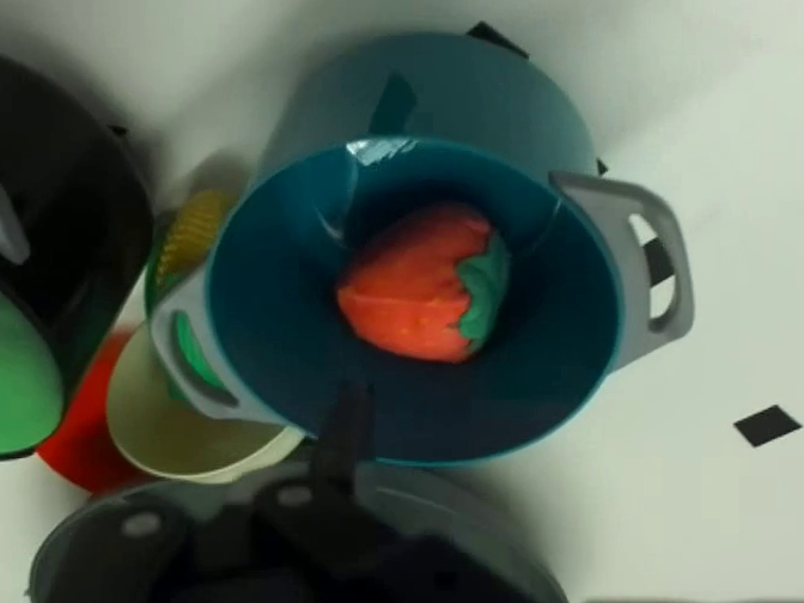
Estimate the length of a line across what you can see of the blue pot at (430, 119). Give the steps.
Actual size: about 13.0 cm
Edge pixels: (265, 421), (583, 126)
Size in the image = sqrt((583 - 265)^2 + (421 - 126)^2) = 434 px
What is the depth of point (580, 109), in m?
0.29
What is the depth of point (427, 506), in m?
0.37
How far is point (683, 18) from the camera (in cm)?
26.7
